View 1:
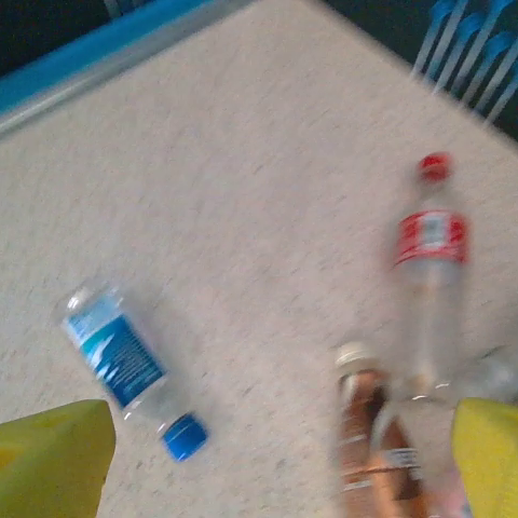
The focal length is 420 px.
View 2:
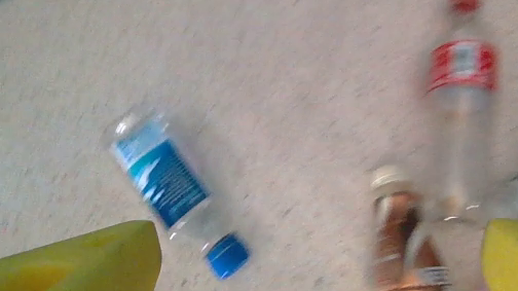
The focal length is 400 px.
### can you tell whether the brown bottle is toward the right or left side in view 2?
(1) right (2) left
(1)

